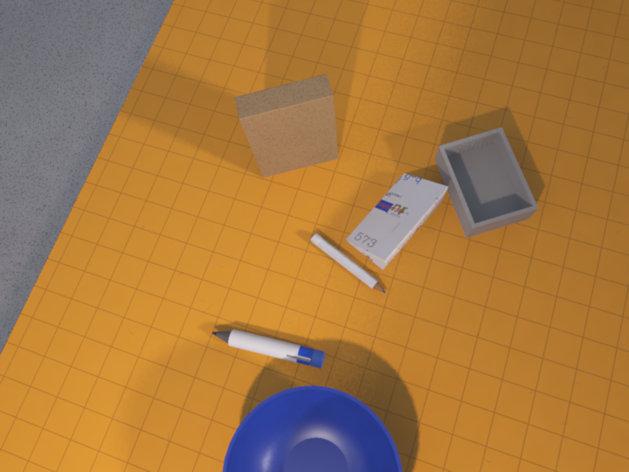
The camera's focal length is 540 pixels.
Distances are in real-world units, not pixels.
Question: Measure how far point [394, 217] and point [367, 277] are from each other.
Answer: 2.6 inches

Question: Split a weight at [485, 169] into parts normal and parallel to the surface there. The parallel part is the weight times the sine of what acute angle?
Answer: 0°

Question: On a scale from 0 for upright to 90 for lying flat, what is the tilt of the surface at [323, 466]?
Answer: 90°

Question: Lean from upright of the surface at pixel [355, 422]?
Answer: 37°

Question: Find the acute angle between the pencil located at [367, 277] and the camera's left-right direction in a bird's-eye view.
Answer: 40°

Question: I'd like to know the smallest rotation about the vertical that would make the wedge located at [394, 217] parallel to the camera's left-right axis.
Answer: 49°

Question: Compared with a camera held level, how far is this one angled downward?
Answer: 72°

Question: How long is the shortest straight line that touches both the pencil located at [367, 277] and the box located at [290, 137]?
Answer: 3.1 inches

